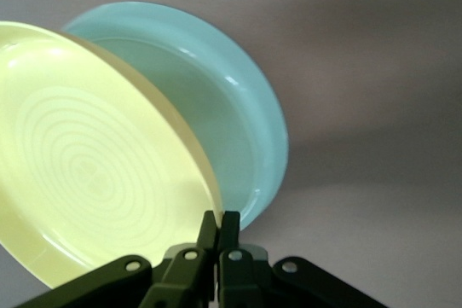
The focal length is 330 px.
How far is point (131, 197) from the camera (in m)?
0.182
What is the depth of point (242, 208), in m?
0.211
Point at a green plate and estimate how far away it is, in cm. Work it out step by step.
Location: (228, 120)
Edge pixels: (120, 3), (281, 183)
Span in pixels = √((281 - 120)² + (183 - 3)²) = 241 px
Actual span ≈ 14.4 cm
Distance from the camera = focal length × actual span / span in pixels = 330 × 14.4 / 241 = 19.7 cm
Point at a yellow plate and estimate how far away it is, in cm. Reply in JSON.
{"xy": [74, 163], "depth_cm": 18.5}
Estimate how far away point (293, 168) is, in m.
0.208
